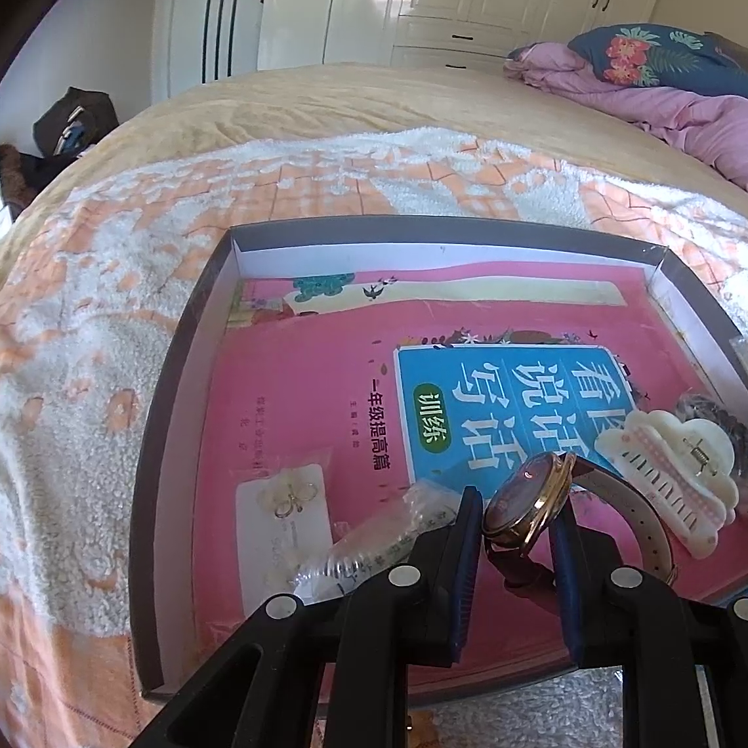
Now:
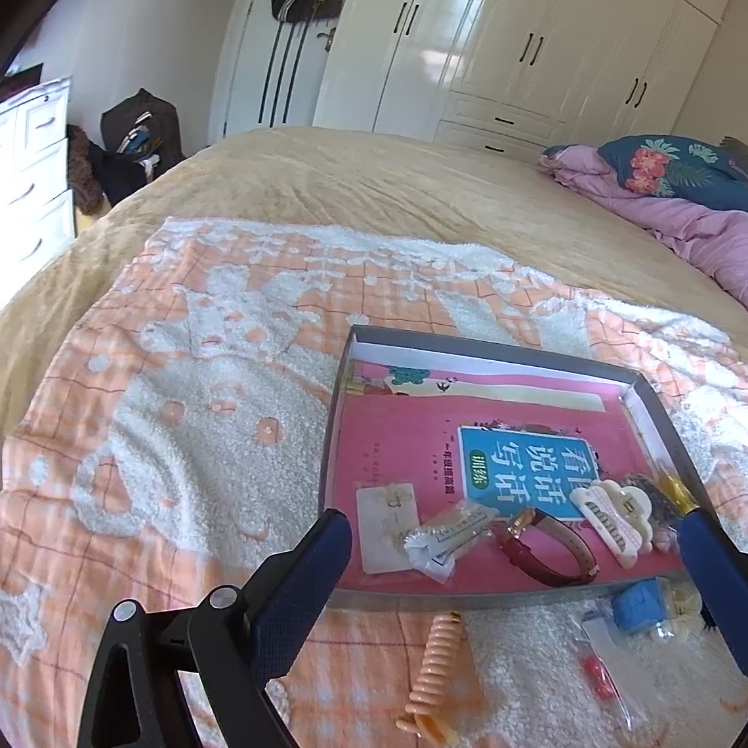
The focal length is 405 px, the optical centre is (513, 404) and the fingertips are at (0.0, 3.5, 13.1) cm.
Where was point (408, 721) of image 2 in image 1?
out of view
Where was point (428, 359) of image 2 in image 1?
[350, 257]
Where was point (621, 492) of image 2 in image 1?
[682, 430]
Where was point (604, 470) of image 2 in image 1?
[641, 393]
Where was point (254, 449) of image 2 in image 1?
[102, 443]
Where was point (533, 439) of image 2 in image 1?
[523, 353]
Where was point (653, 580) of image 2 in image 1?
out of view
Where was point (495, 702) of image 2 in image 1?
out of view
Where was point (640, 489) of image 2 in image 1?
[710, 422]
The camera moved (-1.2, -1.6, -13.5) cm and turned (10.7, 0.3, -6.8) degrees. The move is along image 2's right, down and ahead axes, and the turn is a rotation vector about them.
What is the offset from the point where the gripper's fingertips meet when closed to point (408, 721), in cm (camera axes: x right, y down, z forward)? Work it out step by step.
Same point in image 1: out of view, so can't triangulate
Estimated depth ≈ 15.6 cm
Right of the camera ≈ -5.4 cm
Down from the camera ≈ 16.4 cm
Offset = (right, down, depth) - fingertips = (-5.4, 16.4, 15.6) - (0.0, 3.5, 13.1) = (-5.4, 12.9, 2.5) cm
Between the fingers? no
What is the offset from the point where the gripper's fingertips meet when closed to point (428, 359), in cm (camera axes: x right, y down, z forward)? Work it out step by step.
Same point in image 1: (350, 257)
Lens distortion: too large to triangulate
Estimated depth ≈ 36.2 cm
Right of the camera = (x - centre x) * depth / focal length = (428 - 513) * 36.2 / 405 = -7.6 cm
Down from the camera = (y - centre y) * depth / focal length = (359 - 404) * 36.2 / 405 = -4.0 cm
Offset = (right, down, depth) - fingertips = (-7.6, -4.0, 36.2) - (0.0, 3.5, 13.1) = (-7.6, -7.5, 23.1) cm
Between the fingers? no
